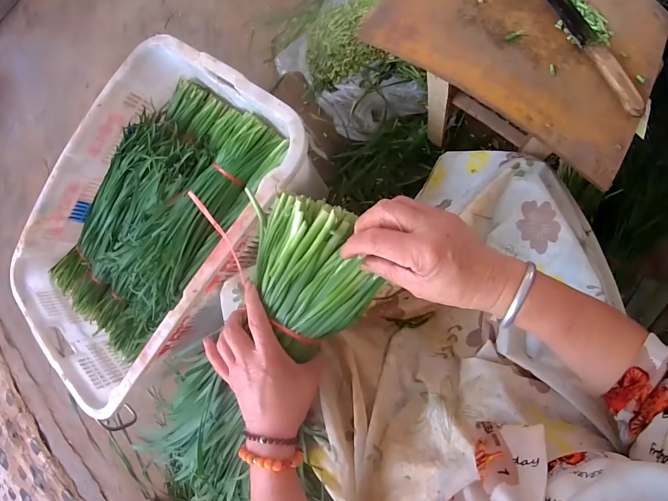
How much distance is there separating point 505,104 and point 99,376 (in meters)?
0.91

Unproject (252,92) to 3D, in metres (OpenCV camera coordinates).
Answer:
(-0.122, -0.250, 0.552)

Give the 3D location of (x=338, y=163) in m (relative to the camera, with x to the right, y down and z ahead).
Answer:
(0.012, -0.205, 0.889)

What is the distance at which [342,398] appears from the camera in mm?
411

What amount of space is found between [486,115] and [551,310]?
43.6 centimetres

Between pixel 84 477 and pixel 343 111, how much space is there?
5.046ft

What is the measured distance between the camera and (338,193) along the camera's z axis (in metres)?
0.87

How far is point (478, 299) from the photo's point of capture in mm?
263

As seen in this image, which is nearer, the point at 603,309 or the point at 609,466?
the point at 609,466

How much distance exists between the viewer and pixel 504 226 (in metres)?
0.45

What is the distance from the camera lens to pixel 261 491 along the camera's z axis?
0.29 m

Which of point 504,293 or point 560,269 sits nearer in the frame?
point 504,293

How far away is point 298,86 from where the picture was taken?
0.92 meters

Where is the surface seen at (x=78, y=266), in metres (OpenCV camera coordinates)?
(-0.632, 0.019, 0.800)

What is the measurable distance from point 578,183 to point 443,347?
1.740 feet

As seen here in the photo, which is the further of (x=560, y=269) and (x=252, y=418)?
(x=560, y=269)

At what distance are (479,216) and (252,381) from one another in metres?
0.34

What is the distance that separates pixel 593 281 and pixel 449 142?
1.780 feet

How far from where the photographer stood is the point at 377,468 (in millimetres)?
343

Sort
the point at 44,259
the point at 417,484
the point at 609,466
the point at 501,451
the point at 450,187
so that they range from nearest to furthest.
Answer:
the point at 609,466 < the point at 501,451 < the point at 417,484 < the point at 450,187 < the point at 44,259

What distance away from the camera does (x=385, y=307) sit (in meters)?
0.48

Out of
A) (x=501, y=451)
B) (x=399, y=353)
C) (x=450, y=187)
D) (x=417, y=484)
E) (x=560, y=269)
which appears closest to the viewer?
(x=501, y=451)

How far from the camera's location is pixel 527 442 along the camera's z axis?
0.752 ft
